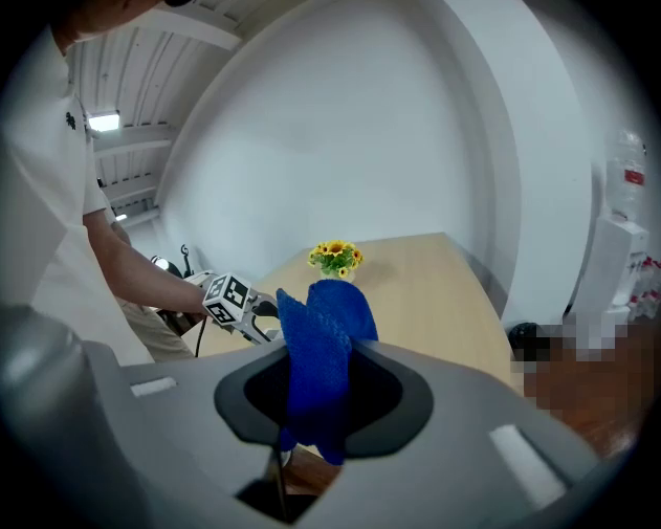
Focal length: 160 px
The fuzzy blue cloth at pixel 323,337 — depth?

About 87 mm from the camera.

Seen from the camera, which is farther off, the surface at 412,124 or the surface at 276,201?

The surface at 276,201, I'd say.

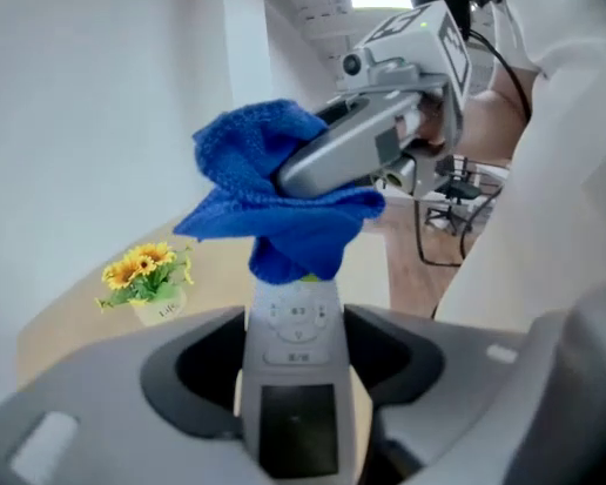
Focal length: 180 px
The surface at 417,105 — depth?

About 84 mm from the camera.

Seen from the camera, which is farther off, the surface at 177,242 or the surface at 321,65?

The surface at 321,65, I'd say.

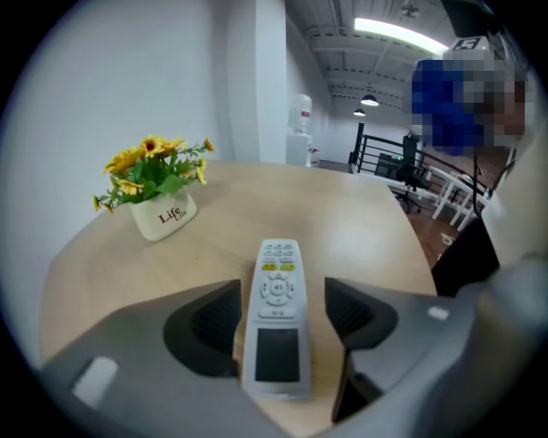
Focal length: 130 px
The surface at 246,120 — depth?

About 753 mm from the camera.

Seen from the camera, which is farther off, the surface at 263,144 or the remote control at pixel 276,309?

The surface at 263,144, I'd say.

